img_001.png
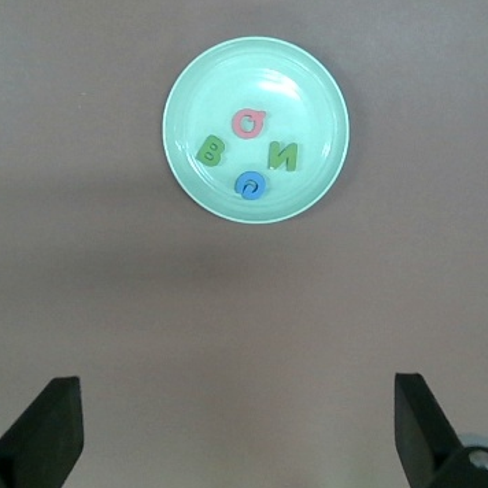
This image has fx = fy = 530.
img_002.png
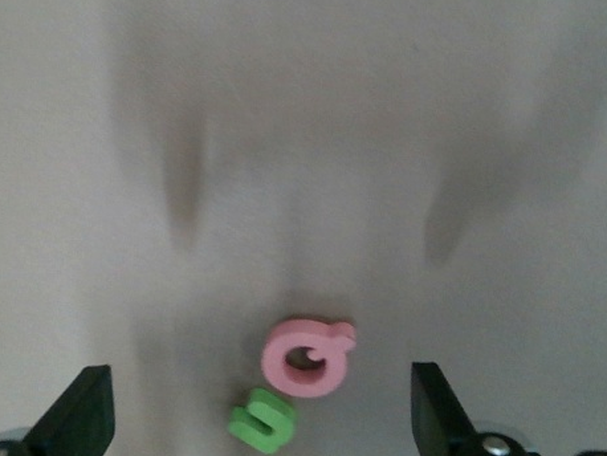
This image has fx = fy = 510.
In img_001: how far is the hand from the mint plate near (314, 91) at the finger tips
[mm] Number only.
441
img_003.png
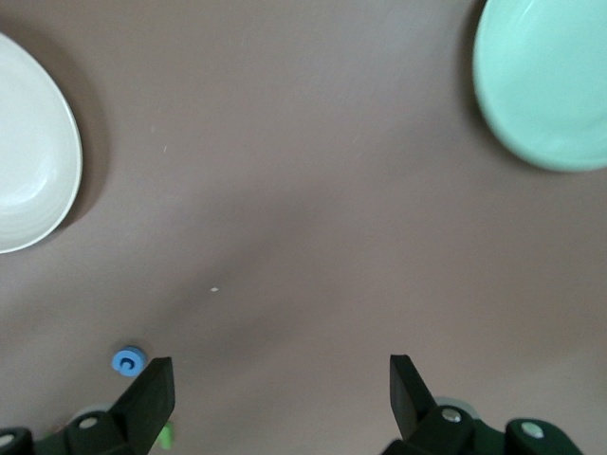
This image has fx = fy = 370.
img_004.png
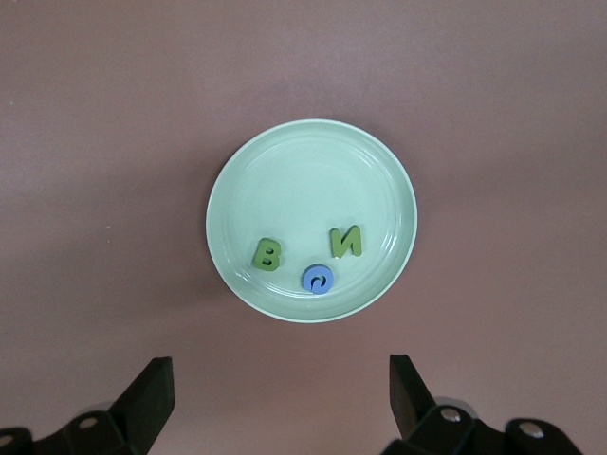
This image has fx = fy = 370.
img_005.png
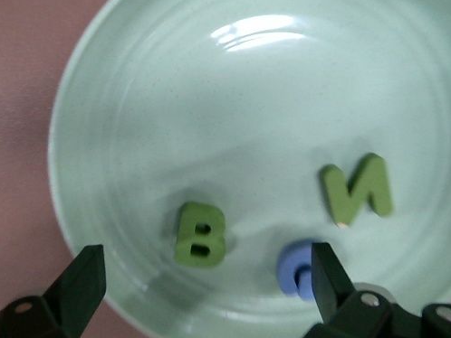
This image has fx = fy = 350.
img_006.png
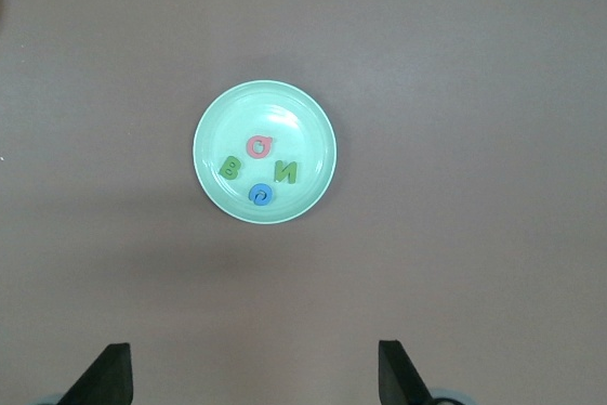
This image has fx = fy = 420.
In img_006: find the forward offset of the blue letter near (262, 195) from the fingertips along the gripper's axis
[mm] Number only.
444
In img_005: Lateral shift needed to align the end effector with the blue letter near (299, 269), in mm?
45 to the right
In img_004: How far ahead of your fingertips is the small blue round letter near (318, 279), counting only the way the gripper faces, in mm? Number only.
211
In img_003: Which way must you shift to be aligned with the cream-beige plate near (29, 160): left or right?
left
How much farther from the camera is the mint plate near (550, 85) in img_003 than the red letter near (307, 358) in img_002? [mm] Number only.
108
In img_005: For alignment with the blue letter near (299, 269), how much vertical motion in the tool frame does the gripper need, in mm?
16 down
